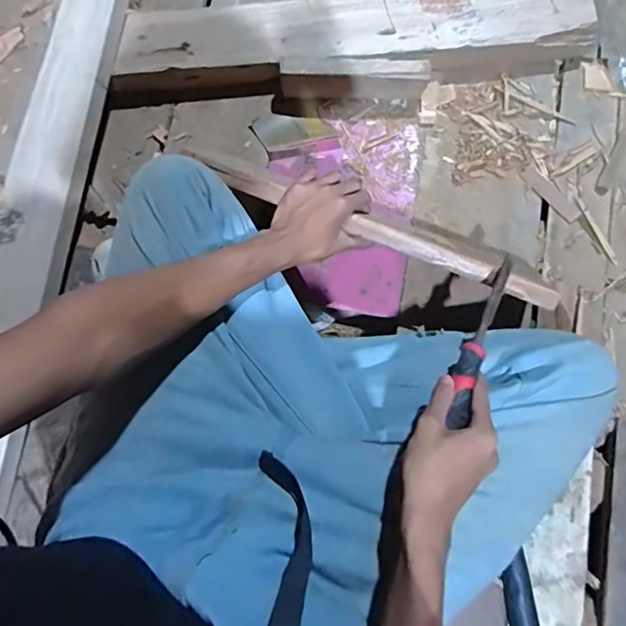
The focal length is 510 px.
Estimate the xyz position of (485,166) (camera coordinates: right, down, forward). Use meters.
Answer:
(0.248, -0.212, 0.694)

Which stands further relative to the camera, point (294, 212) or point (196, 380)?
point (294, 212)

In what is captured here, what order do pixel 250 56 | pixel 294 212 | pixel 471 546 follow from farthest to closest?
pixel 250 56 > pixel 294 212 > pixel 471 546

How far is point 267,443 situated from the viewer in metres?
0.52

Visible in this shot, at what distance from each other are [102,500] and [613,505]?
1.929 feet

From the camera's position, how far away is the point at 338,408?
558 mm

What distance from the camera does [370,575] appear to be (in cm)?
47.9

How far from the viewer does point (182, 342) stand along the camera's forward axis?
0.51 metres

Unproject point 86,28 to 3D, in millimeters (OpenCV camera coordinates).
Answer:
(-306, -386, 653)

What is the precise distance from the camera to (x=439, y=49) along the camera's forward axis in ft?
2.17

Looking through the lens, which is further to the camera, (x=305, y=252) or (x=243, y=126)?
(x=243, y=126)

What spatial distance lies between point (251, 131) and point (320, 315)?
28.5cm

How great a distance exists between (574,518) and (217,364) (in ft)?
1.57

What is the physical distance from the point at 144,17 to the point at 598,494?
2.968 ft

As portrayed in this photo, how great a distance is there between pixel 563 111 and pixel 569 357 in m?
0.40

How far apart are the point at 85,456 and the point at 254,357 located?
0.586ft

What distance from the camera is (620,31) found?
702 mm

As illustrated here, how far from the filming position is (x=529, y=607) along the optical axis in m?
0.63

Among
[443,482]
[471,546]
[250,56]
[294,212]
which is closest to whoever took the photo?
[443,482]

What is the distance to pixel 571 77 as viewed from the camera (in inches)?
27.78

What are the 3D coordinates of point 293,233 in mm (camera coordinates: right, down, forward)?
(-20, -90, 554)

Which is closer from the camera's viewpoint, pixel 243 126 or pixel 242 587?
pixel 242 587

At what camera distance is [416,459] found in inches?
17.31
